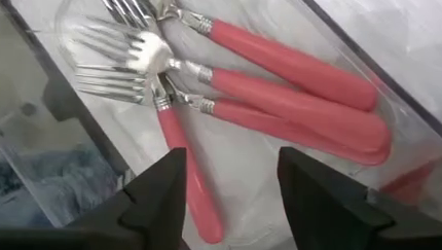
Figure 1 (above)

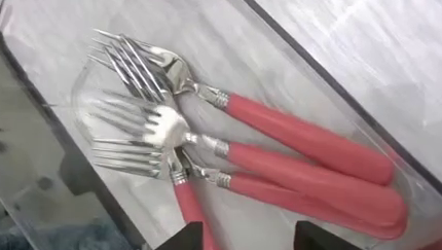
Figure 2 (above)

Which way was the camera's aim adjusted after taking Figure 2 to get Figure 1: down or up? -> Down.
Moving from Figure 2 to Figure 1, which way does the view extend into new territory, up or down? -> Down.
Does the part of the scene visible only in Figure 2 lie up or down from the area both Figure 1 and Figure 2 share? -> Up.
